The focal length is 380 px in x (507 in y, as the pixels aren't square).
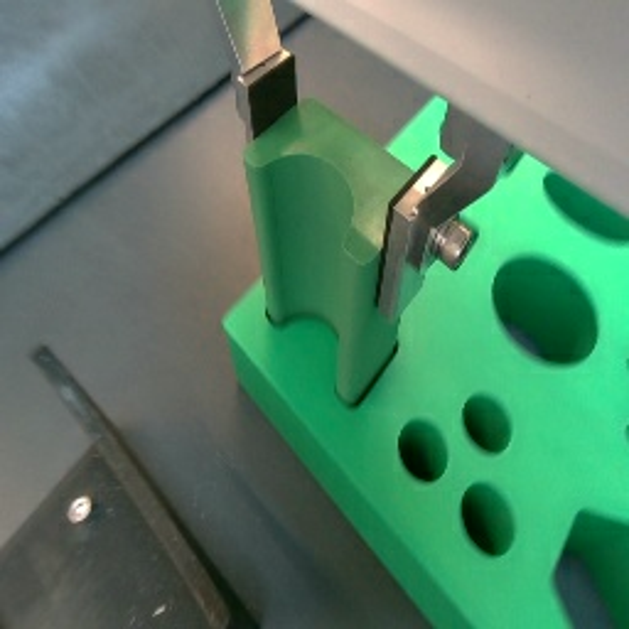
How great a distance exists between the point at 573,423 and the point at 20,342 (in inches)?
12.56

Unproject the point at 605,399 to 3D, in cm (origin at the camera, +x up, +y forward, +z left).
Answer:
(-2.9, 17.5, -13.8)

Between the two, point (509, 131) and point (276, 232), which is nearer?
point (509, 131)

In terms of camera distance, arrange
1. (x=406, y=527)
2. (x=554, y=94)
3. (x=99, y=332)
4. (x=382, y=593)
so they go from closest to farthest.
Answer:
(x=554, y=94), (x=406, y=527), (x=382, y=593), (x=99, y=332)

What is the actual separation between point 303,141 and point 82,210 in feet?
0.792

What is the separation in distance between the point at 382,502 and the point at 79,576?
0.494ft

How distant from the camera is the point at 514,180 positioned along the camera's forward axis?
0.236m

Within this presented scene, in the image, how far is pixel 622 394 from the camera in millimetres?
176

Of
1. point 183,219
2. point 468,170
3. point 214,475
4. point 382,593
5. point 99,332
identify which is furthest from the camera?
point 183,219

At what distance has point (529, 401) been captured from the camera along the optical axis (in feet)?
0.575

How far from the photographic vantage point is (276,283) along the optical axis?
0.176m

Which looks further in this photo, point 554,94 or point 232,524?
point 232,524

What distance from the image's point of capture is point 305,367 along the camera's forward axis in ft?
0.600

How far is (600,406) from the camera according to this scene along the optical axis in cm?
17.4

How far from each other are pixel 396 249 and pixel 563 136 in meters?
0.051

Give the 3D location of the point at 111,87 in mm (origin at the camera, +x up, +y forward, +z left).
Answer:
(143, 318, 164)

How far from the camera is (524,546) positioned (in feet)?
0.492

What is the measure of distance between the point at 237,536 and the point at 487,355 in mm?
144

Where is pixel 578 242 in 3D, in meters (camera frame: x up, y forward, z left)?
(0.031, 0.215, -0.153)

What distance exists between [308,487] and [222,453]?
0.167 feet

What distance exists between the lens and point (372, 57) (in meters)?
0.391

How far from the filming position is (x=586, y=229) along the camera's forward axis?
0.827 feet

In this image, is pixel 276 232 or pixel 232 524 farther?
pixel 232 524
